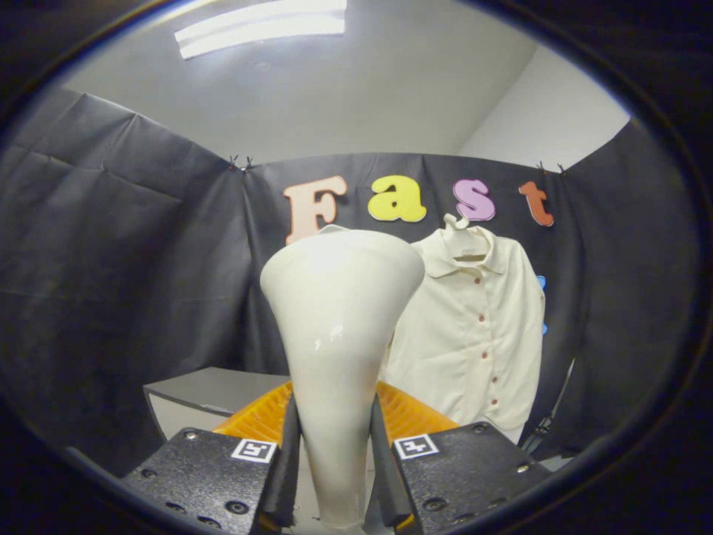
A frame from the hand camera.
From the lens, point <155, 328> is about 52 cm away.
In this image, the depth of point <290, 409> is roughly 9 cm.
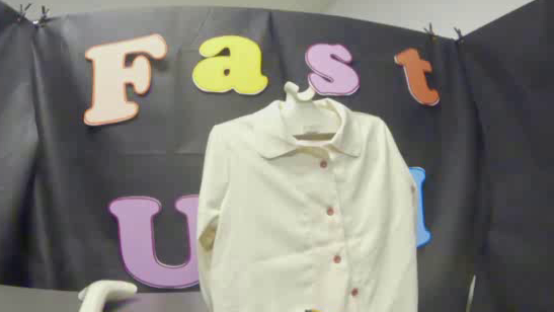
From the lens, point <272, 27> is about 110 cm away.
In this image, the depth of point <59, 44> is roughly 85 cm.
